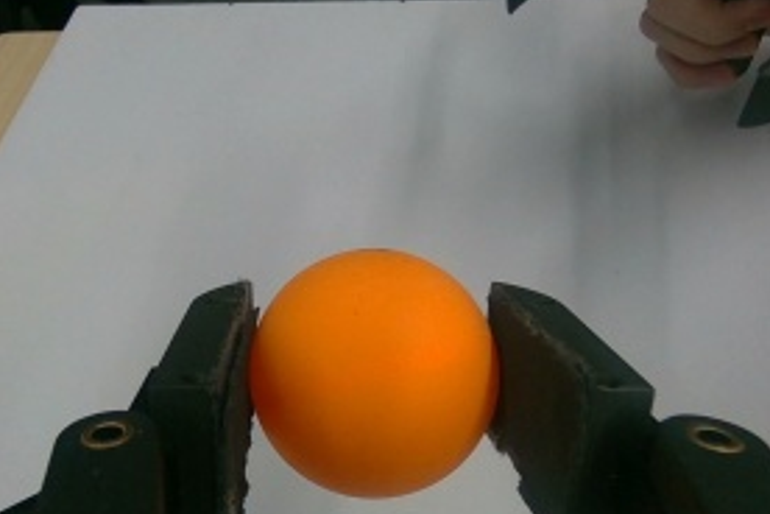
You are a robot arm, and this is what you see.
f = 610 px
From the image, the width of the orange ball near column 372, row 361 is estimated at 1.3 in.
